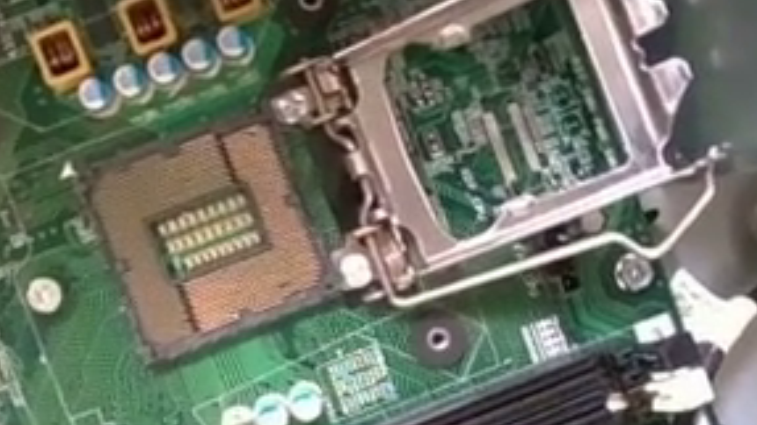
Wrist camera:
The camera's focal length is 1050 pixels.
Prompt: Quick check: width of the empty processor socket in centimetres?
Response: approximately 3.9 cm

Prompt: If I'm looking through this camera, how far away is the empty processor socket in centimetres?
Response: approximately 21.5 cm

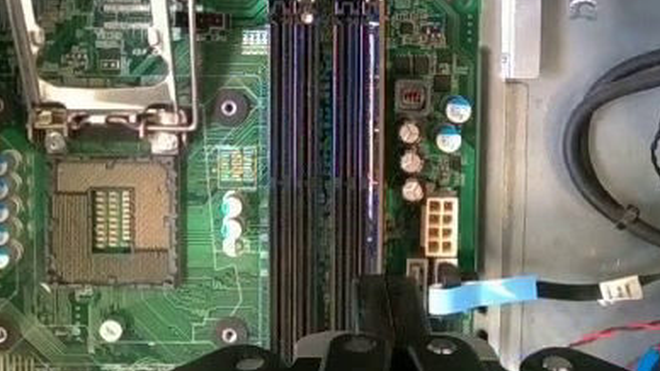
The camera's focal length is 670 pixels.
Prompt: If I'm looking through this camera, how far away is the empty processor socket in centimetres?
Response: approximately 21.7 cm

